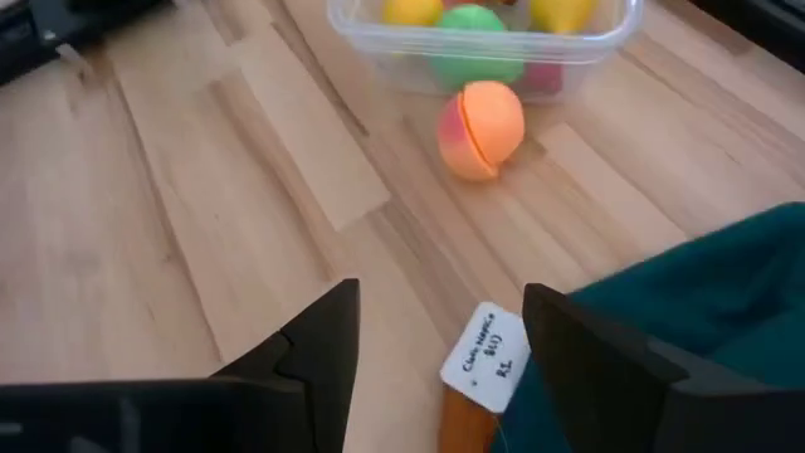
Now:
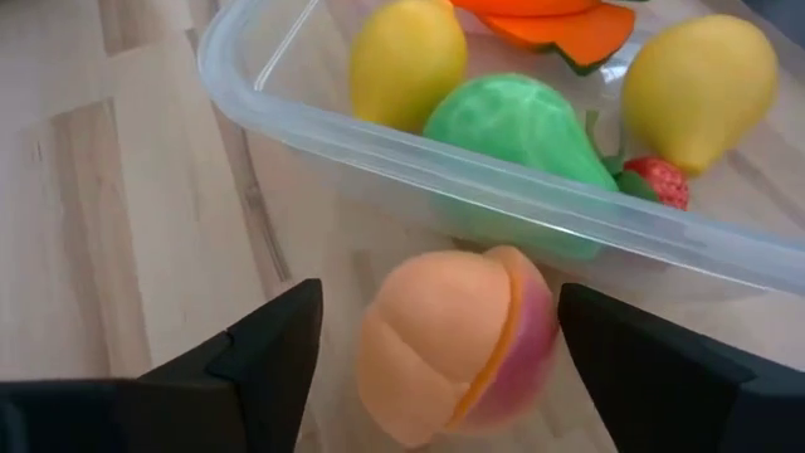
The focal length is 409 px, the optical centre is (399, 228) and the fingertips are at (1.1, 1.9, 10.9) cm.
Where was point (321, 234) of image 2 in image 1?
[382, 113]
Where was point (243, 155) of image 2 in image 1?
[327, 85]
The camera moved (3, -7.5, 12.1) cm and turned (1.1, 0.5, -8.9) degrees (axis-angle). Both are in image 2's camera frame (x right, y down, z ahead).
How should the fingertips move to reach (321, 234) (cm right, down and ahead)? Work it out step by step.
Same point in image 1: (382, 113)
Lens distortion: small
Corrected for the turn = (382, 113) rotated by (-1.1, -0.5, 8.9) degrees = (396, 120)
Disparity in y = 120 - 234 = -114 px
Pixels from centre = 120 - 228 = -108 px
Depth = (focal length * move down - pixels from centre * move ahead) / disparity = (409 * (-7.5) - (-108) * 12.1) / (-114) = (-3067.5 - (-1306.8)) / (-114) = -1760.7 / (-114) = 15.4 cm
Right of the camera = (x - centre x) * depth / focal length = (321 - 399) * 15.4 / 409 = -2.9 cm
Down from the camera = (y - centre y) * depth / focal length = (234 - 228) * 15.4 / 409 = 0.2 cm
From the fingertips = (right, down, depth) - fingertips = (-2.9, 0.2, 15.4) - (1.1, 1.9, 10.9) = (-4.0, -1.7, 4.5) cm
Between the fingers? no
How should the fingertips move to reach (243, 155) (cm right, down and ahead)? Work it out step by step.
Same point in image 1: (327, 85)
Lens distortion: small
Corrected for the turn = (327, 85) rotated by (-1.1, -0.5, 8.9) degrees = (346, 84)
Disparity in x = 346 - 243 = 103 px
Pixels from centre = 346 - 399 = -53 px
Depth = (focal length * move right - pixels from centre * move ahead) / disparity = (409 * 3 - (-53) * 12.1) / 103 = (1227 - (-641.3)) / 103 = 1868.3 / 103 = 18.1 cm
Right of the camera = (x - centre x) * depth / focal length = (243 - 399) * 18.1 / 409 = -6.9 cm
Down from the camera = (y - centre y) * depth / focal length = (155 - 228) * 18.1 / 409 = -3.2 cm
From the fingertips = (right, down, depth) - fingertips = (-6.9, -3.2, 18.1) - (1.1, 1.9, 10.9) = (-8.0, -5.1, 7.2) cm
Between the fingers? no
